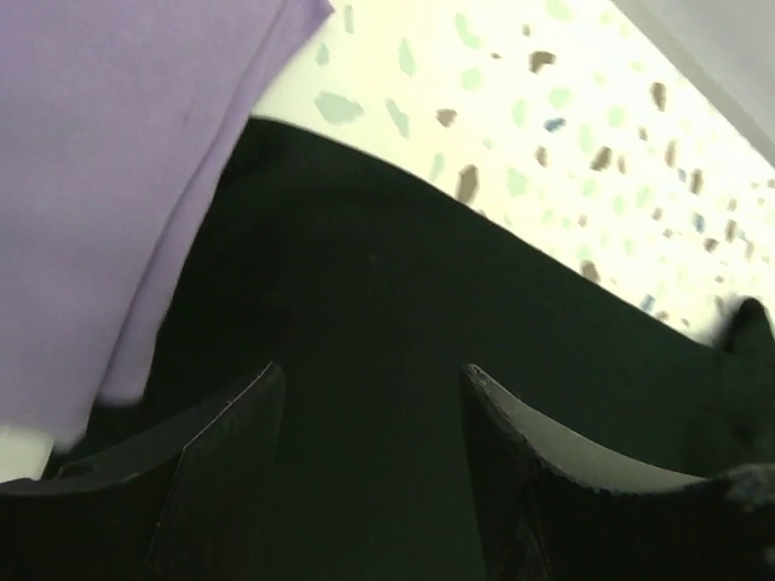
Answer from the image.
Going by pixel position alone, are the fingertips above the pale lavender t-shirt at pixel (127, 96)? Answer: No
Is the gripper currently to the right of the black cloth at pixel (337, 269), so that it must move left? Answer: Yes
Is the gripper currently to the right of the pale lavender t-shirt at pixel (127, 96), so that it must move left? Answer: Yes
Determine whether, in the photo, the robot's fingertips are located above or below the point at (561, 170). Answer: Below
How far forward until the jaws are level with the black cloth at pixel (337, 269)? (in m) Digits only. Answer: 0.062
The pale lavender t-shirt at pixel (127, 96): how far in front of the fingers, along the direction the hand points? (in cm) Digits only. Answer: 6.2
